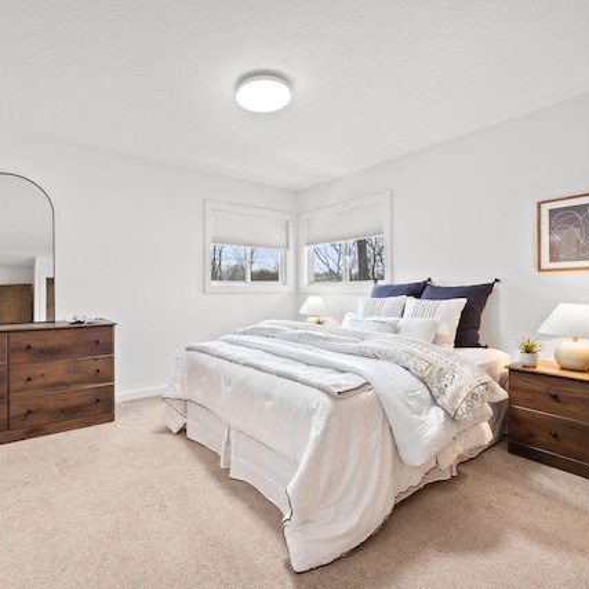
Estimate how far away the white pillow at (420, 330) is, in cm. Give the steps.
Opposite edges: (398, 322), (437, 332)
Actual span ≈ 29.1 cm
Apparent span = sqrt((437 - 398)^2 + (332 - 322)^2) = 40 px
Focal length ≈ 390 px
Depth = focal length * actual span / apparent span = 390 * 29.1 / 40 = 283.7 cm
